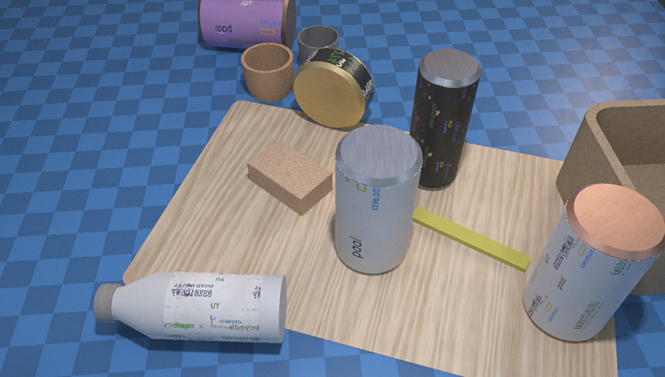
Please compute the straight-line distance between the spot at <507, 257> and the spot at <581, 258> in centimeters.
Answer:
roughly 12.0 centimeters
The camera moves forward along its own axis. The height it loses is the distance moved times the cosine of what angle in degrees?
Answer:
roughly 42°
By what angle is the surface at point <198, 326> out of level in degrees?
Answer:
roughly 65°
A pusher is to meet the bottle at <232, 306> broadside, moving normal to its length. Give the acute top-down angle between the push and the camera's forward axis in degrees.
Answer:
roughly 2°
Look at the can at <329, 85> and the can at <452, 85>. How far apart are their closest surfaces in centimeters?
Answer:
roughly 5.9 centimeters
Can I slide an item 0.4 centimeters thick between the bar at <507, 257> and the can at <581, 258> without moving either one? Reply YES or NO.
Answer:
YES
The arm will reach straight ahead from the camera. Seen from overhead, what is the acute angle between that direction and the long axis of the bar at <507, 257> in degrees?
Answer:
roughly 58°
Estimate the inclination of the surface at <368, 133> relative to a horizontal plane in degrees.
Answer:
roughly 0°
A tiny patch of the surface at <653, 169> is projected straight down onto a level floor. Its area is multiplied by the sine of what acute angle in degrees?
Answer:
roughly 90°
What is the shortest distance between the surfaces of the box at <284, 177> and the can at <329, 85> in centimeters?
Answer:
roughly 5.9 centimeters
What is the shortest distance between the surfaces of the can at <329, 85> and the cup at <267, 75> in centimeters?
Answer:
roughly 2.0 centimeters
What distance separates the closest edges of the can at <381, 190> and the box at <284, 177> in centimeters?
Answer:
roughly 3.8 centimeters
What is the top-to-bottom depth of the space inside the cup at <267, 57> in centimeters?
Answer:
roughly 4.3 centimeters
